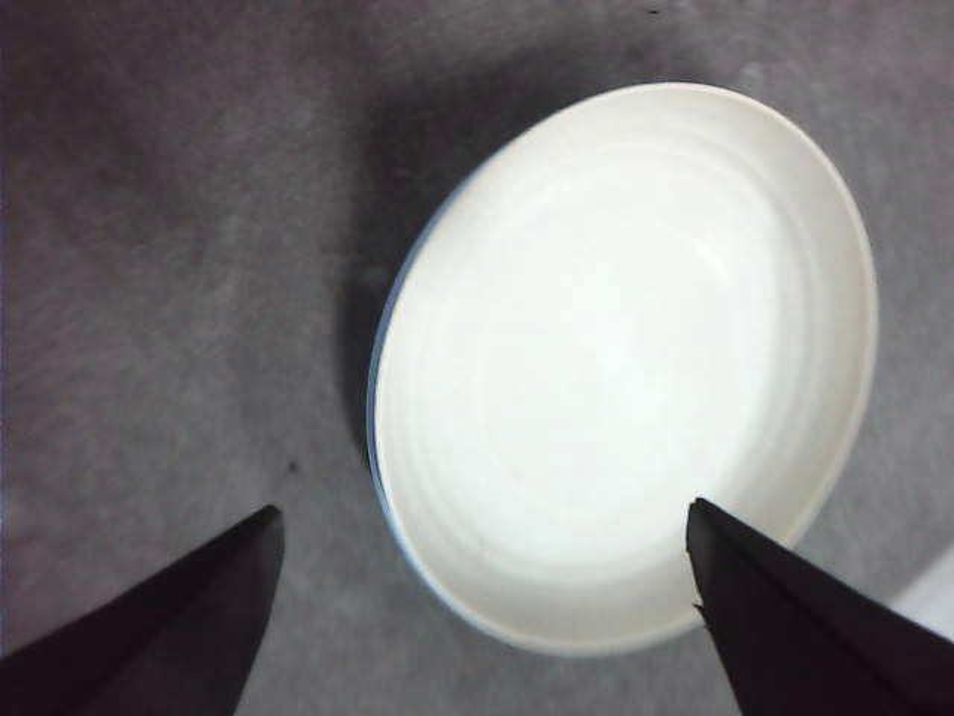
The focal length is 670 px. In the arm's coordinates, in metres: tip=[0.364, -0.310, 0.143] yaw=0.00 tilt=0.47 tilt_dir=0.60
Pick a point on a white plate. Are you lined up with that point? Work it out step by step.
White plate: pixel (626, 358)
Where the gripper would land: (377, 431)
Gap right in the picture ≈ 0.103 m
Gap up in the picture ≈ 0.015 m
Picture right, in the arm's axes = (cos(yaw), sin(yaw)) = (cos(0.00), sin(0.00)) = (1.000, 0.000)
Picture up, in the arm's axes = (-sin(yaw), cos(yaw)) = (0.000, 1.000)
Move = gap right × picture right + gap up × picture up = 0.103 × (1.000, 0.000) + 0.015 × (0.000, 1.000) = (0.103, 0.015) m
New position = tip + move = (0.364, -0.310) + (0.103, 0.015) = (0.467, -0.295) m
Distance to move = √(0.103² + 0.015²) = 0.104 m
Lined up (within 0.02 m)? 0.104 ≥ 0.02, so no
